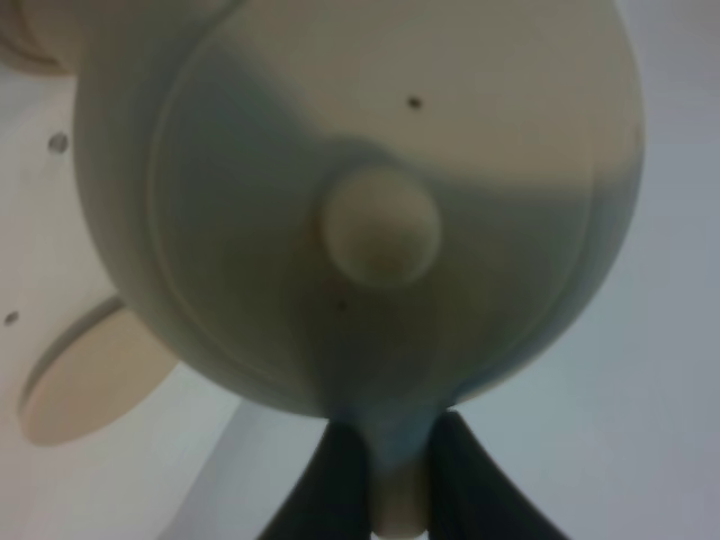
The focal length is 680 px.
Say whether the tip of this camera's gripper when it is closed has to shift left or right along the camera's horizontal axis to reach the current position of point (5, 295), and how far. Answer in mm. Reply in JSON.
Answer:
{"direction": "left", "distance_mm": 144}

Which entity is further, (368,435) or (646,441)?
(646,441)

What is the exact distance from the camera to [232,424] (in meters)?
0.655

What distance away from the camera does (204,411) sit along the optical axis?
561mm

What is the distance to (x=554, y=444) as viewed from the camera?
1.662 ft

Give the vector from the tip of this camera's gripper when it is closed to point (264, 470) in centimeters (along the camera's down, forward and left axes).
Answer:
(16.1, 53.6, 9.5)

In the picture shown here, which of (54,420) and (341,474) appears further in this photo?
(54,420)

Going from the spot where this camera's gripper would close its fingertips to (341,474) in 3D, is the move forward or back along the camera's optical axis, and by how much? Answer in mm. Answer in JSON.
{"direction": "back", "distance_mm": 26}

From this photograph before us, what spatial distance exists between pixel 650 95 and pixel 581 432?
23.6 centimetres

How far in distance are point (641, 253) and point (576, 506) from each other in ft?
0.669

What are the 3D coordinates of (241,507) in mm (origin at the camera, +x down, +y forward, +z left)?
(235, 683, 120)

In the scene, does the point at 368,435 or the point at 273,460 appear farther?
the point at 273,460

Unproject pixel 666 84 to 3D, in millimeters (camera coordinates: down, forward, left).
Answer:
(-105, 391, -172)

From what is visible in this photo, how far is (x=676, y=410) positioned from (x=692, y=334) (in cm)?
5.5

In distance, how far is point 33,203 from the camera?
258 mm

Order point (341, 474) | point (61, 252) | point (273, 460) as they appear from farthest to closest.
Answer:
point (273, 460) > point (61, 252) > point (341, 474)

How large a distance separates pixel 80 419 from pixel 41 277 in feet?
0.413

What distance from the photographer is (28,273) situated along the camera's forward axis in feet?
0.905

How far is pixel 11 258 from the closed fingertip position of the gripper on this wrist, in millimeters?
201

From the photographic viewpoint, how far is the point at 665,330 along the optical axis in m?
0.437

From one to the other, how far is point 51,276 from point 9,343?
0.037m

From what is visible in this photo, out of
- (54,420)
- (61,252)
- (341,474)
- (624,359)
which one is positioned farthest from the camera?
(624,359)

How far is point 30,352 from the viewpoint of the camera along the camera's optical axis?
1.017 feet

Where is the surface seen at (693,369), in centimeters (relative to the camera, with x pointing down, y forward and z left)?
(6.2, 43.5, -20.8)

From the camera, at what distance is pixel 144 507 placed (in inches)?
24.10

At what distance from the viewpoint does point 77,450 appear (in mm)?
427

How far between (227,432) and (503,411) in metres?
0.279
